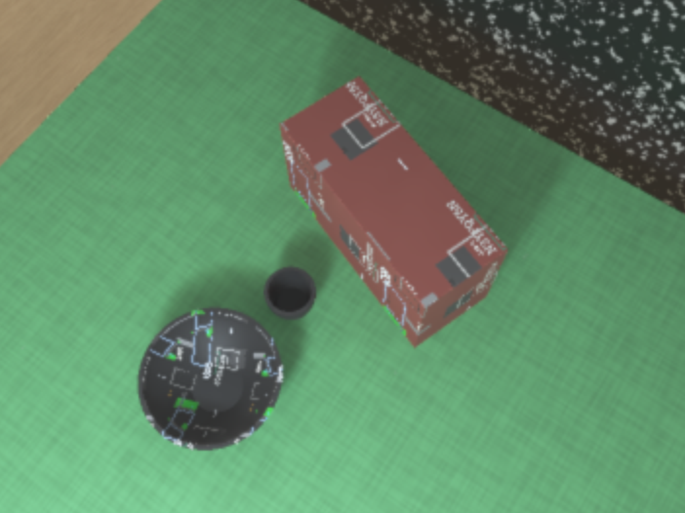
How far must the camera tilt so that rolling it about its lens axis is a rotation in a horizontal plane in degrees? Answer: About 22 deg
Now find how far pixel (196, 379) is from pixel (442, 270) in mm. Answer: About 286 mm
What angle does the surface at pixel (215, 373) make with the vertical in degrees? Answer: About 89 deg
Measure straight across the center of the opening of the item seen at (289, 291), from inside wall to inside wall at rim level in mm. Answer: About 46 mm
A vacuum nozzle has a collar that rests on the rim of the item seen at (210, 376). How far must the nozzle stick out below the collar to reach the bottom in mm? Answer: About 45 mm
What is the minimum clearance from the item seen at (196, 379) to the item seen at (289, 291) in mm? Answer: About 21 mm
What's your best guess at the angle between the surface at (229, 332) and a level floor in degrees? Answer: About 48 deg
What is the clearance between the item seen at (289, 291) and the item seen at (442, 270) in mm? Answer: About 49 mm
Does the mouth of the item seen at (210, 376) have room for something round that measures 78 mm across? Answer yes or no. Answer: Yes
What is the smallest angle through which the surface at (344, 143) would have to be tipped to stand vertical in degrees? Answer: About 90 deg
